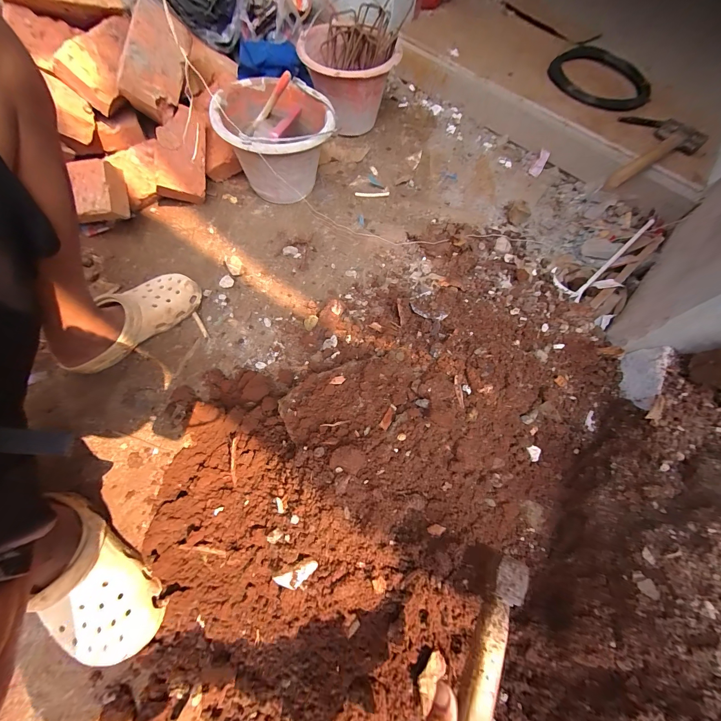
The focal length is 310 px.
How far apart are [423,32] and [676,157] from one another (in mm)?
772

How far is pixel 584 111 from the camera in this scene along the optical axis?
0.82m

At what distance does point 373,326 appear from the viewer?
599 mm

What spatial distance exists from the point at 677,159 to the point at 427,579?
1.13m

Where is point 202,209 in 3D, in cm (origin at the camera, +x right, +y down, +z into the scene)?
(-37.5, -35.8, 72.3)

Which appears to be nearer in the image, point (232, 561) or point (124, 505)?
point (232, 561)

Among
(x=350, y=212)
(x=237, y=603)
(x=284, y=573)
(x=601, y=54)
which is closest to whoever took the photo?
(x=284, y=573)

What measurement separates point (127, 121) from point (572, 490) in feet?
3.71

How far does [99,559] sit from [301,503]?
0.949 ft

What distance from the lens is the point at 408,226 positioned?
74.4 cm

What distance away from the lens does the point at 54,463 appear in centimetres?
47.9

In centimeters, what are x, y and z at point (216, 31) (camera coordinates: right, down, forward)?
(-36.6, -83.3, 77.5)

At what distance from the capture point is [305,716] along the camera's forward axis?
1.060 ft

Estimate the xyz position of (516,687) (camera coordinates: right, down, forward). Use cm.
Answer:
(17.8, 37.4, 34.9)

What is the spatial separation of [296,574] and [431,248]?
659 millimetres

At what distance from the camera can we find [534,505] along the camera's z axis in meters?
0.46

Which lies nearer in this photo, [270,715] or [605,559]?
[270,715]

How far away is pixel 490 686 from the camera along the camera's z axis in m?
0.24

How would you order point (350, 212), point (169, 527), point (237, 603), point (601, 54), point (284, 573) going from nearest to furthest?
1. point (284, 573)
2. point (237, 603)
3. point (169, 527)
4. point (350, 212)
5. point (601, 54)

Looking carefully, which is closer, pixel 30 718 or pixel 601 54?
pixel 30 718

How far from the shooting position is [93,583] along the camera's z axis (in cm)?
38.2

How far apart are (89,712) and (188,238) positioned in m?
0.78

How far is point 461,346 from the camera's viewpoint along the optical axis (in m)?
0.50
